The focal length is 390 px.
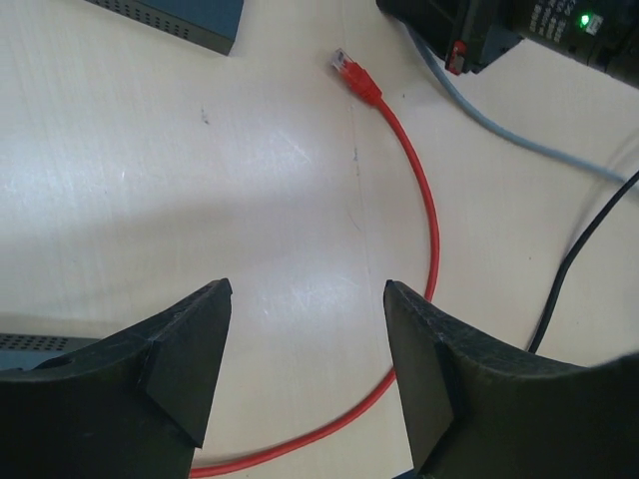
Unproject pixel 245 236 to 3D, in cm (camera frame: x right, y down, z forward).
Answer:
(-4.8, -0.6, 24.6)

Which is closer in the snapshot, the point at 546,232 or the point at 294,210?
the point at 294,210

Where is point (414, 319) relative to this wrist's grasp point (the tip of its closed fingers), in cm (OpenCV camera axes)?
(3.1, 0.4, -4.5)

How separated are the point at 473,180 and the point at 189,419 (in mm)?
280

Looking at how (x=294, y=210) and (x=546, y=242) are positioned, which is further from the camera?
(x=546, y=242)

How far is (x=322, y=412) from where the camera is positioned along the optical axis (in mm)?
279

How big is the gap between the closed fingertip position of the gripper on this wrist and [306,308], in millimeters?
121

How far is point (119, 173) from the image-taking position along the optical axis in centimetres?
21.6

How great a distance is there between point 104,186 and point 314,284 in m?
0.140

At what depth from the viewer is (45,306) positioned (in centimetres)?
20.7

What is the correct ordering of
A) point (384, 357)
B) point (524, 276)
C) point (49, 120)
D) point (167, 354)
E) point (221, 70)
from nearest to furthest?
point (167, 354)
point (49, 120)
point (221, 70)
point (384, 357)
point (524, 276)

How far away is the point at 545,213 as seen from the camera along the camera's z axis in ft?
1.147

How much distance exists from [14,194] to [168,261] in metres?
0.082

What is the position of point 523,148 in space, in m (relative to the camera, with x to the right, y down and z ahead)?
(0.172, -0.083, 0.331)

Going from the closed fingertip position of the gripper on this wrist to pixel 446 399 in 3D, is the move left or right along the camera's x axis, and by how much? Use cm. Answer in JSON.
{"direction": "right", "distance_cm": 3.1}

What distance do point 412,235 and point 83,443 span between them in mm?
260

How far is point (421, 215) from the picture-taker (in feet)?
0.975

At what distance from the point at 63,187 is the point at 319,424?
0.730 ft

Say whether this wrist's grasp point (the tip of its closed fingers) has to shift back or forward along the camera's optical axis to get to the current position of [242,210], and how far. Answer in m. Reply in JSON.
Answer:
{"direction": "forward", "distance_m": 0.094}

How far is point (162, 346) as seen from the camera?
88mm

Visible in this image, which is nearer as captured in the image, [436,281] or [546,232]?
[436,281]

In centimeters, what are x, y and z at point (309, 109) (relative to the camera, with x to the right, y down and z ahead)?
(-0.9, -8.9, 25.5)

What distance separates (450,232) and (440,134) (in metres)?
0.076

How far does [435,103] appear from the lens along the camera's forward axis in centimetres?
29.3

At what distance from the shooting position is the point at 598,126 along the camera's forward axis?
36.6 centimetres

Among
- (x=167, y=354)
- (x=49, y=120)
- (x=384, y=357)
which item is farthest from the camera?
(x=384, y=357)

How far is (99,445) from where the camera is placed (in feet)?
0.214
